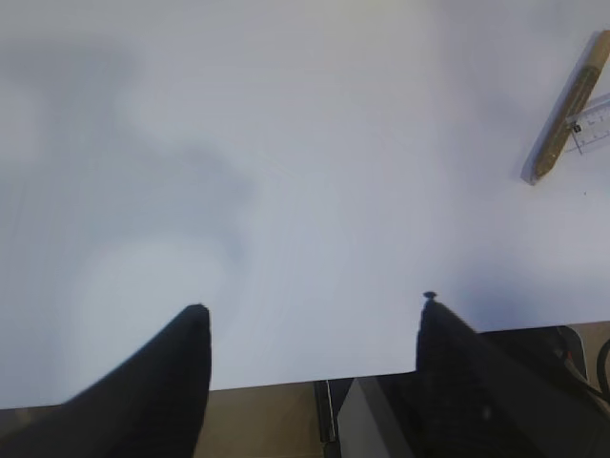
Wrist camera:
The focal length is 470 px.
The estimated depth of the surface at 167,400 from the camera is 89mm.
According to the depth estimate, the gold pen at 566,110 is 354mm from the camera.
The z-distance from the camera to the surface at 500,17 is 365mm.
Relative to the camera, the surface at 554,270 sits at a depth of 357mm.
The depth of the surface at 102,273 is 354mm.
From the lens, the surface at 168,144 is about 358mm away.
